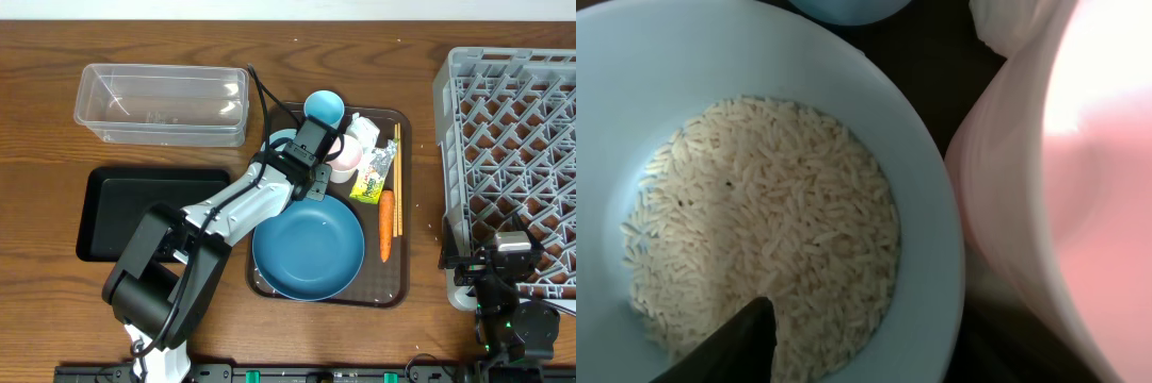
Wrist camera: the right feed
| fingertip plane to the pinkish-white cup at (x=1089, y=192) (cm) | 3 |
| the pinkish-white cup at (x=1089, y=192) lateral displacement from the gripper axis (cm) | 8 right |
| in-plane offset from the gripper's centerline to the white rice at (x=770, y=213) (cm) | 3 left, 2 up |
